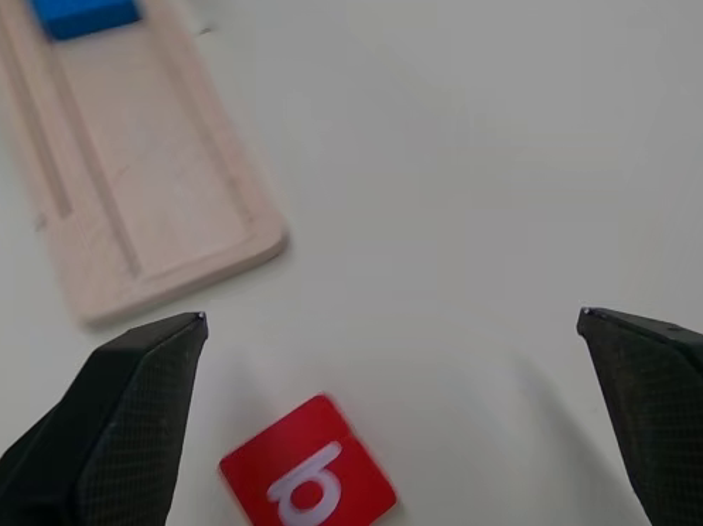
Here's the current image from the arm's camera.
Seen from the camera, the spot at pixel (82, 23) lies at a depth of 0.17 m.
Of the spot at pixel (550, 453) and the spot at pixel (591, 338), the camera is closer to the spot at pixel (591, 338).
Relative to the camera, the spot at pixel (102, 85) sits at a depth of 0.17 m.
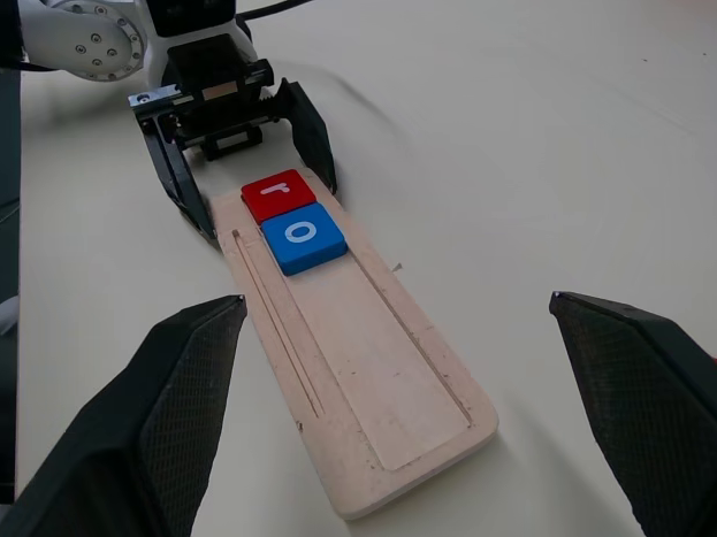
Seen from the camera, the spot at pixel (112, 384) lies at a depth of 0.06 m.
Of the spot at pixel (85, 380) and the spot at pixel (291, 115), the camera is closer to the spot at pixel (85, 380).
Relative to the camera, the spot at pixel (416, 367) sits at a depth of 0.17 m.
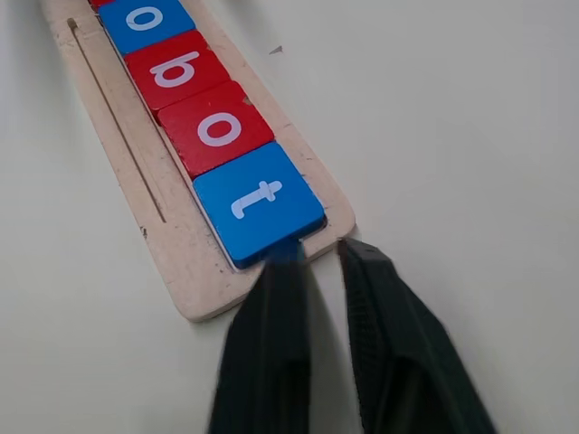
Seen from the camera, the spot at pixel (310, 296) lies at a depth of 0.11 m.
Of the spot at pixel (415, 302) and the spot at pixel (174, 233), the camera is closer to the spot at pixel (415, 302).
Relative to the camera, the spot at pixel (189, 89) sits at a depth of 0.13 m.
